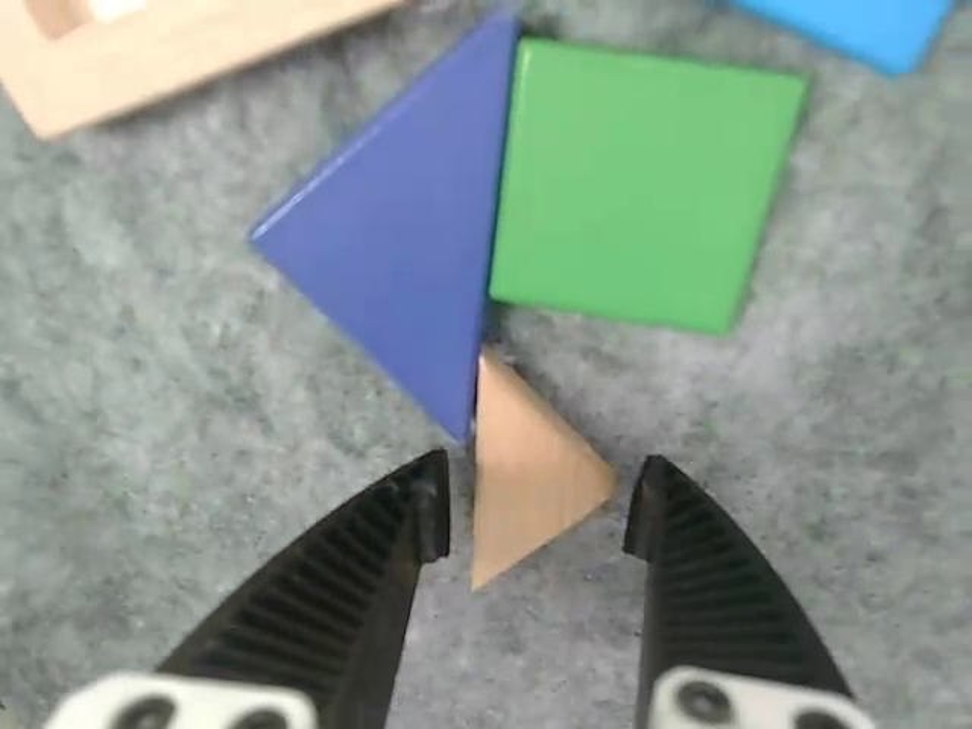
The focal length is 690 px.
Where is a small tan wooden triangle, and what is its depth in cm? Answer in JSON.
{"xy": [524, 456], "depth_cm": 11.3}
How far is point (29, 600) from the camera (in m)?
0.15
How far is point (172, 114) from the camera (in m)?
0.10
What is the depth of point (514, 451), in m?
0.11
